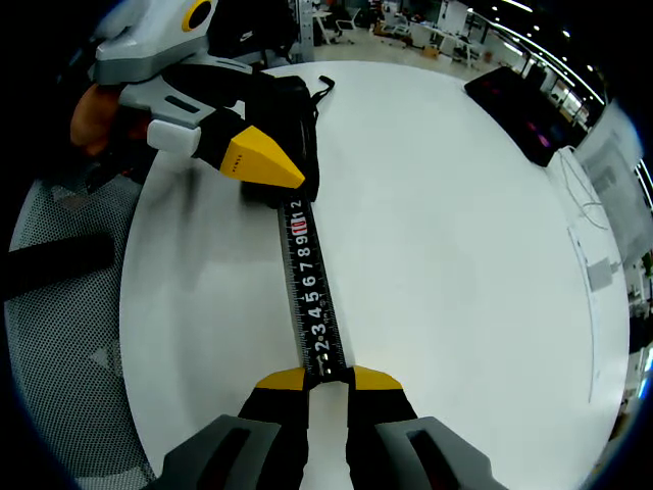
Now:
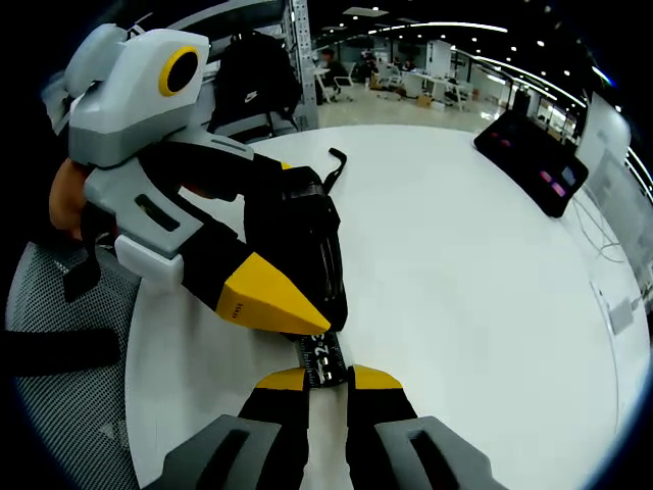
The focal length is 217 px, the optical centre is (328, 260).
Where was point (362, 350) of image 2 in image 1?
[334, 223]
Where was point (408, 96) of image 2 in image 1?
[414, 45]
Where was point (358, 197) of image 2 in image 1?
[342, 113]
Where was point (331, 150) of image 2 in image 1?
[321, 77]
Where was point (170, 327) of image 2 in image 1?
[167, 221]
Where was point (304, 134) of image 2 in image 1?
[297, 66]
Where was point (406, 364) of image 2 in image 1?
[373, 238]
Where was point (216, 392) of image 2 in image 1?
[204, 267]
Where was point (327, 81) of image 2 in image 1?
[327, 23]
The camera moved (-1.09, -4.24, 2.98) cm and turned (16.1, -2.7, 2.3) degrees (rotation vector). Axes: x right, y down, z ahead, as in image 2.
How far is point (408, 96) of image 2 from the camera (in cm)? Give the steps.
In image 1: (414, 45)
Lens distortion: too large to triangulate
Depth by eye ≈ 289.0 cm
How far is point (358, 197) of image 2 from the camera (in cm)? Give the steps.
In image 1: (342, 113)
Lens distortion: too large to triangulate
Depth by eye ≈ 22.4 cm
